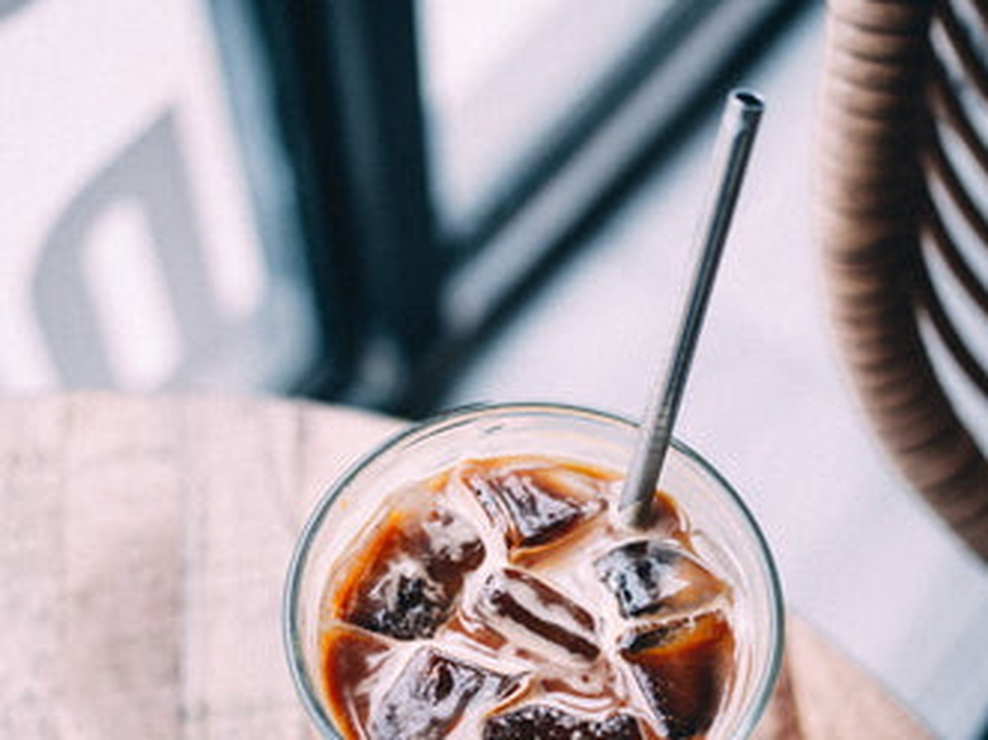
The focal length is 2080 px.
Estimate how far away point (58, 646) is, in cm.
43.7
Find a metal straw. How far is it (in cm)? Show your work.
Location: (693, 305)
Edges: (631, 526), (750, 93)
Size in the image = √((750 − 631)² + (526 − 93)²) = 449 px
True size ≈ 7.5 cm
Distance = focal length × true size / size in the image = 2080 × 7.5 / 449 = 34.7 cm
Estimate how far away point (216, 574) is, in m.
0.446
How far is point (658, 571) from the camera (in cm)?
39.0
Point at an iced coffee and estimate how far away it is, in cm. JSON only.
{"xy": [532, 690], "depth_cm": 38.0}
